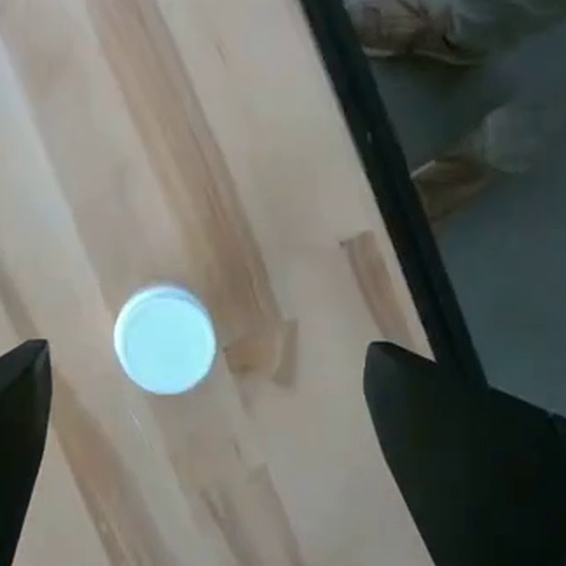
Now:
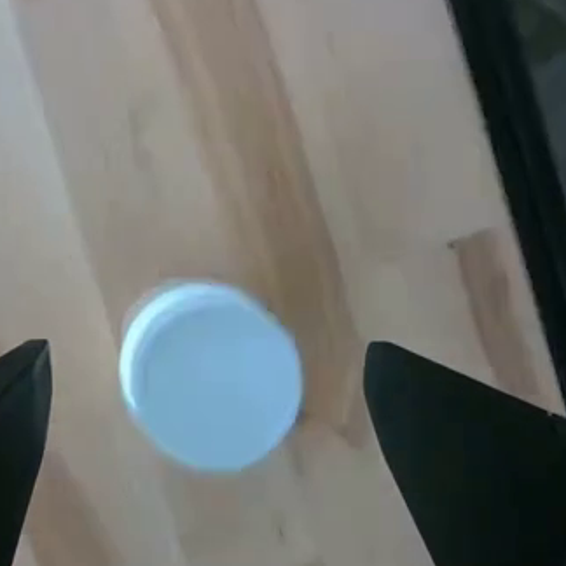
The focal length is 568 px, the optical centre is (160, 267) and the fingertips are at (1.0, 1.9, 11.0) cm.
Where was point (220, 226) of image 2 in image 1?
[179, 243]
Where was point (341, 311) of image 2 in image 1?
[267, 294]
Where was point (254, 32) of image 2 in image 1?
[193, 107]
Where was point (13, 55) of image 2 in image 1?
[32, 137]
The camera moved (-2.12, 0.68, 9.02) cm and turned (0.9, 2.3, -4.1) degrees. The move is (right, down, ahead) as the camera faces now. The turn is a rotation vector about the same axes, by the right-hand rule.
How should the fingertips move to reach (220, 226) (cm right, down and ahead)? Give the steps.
Same point in image 1: (179, 243)
Lens distortion: small
Without the rotation = (179, 243) rotated by (-0.9, -2.3, 4.1) degrees = (158, 253)
Shift in x = 158 - 220 = -62 px
Pixels from centre = 158 - 160 = -2 px
Depth = (focal length · move right - pixels from centre · move ahead) / shift = (568 · (-2.12) - (-2) · 9.02) / (-62) = (-1204.16 - (-18.04)) / (-62) = -1186.12 / (-62) = 19.1 cm
Right of the camera = (x - centre x) · depth / focal length = (220 - 160) · 19.1 / 568 = 2.0 cm
Down from the camera = (y - centre y) · depth / focal length = (226 - 267) · 19.1 / 568 = -1.4 cm
Offset = (right, down, depth) - fingertips = (2.0, -1.4, 19.1) - (1.0, 1.9, 11.0) = (1.0, -3.3, 8.1) cm
Is that point where the fingertips would close? no
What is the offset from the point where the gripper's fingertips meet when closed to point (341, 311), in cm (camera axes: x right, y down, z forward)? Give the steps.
Same point in image 1: (267, 294)
Lens distortion: small
Without the rotation = (267, 294) rotated by (-0.9, -2.3, 4.1) degrees = (241, 309)
Shift in x = 241 - 341 = -100 px
Pixels from centre = 241 - 160 = 81 px
Depth = (focal length · move right - pixels from centre · move ahead) / shift = (568 · (-2.12) - 81 · 9.02) / (-100) = (-1204.16 - 730.62) / (-100) = -1934.78 / (-100) = 19.3 cm
Right of the camera = (x - centre x) · depth / focal length = (341 - 160) · 19.3 / 568 = 6.2 cm
Down from the camera = (y - centre y) · depth / focal length = (311 - 267) · 19.3 / 568 = 1.5 cm
Offset = (right, down, depth) - fingertips = (6.2, 1.5, 19.3) - (1.0, 1.9, 11.0) = (5.2, -0.4, 8.3) cm
Is that point where the fingertips would close? no
